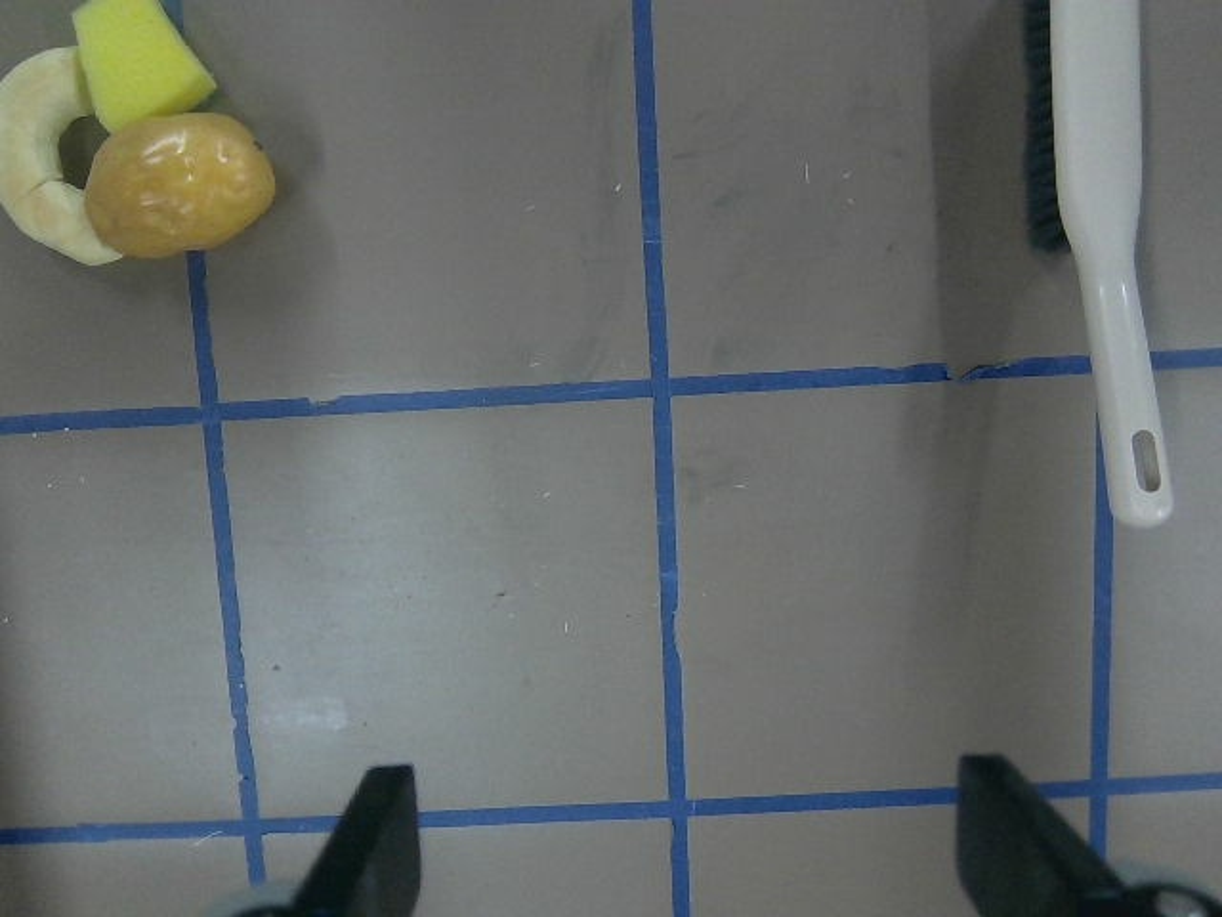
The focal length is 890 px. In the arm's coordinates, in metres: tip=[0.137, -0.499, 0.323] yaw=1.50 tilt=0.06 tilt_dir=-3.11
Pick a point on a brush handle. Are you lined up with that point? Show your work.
Brush handle: at (1096, 33)
Where the gripper would land: (646, 538)
Gap right in the image ≈ 0.209 m
Gap up in the image ≈ 0.238 m
Image right, in the arm's axes = (cos(yaw), sin(yaw)) = (cos(1.50), sin(1.50)) = (0.071, 0.997)
Image up, in the arm's axes = (-sin(yaw), cos(yaw)) = (-0.997, 0.071)
Move = gap right * image right + gap up * image up = 0.209 * (0.071, 0.997) + 0.238 * (-0.997, 0.071) = (-0.222, 0.225) m
Goal = tip + move = (0.137, -0.499) + (-0.222, 0.225) = (-0.085, -0.274) m
Distance to move = sqrt((-0.222)^2 + 0.225^2) = 0.316 m
Lined up (within 0.02 m)? 0.316 >= 0.02, so no
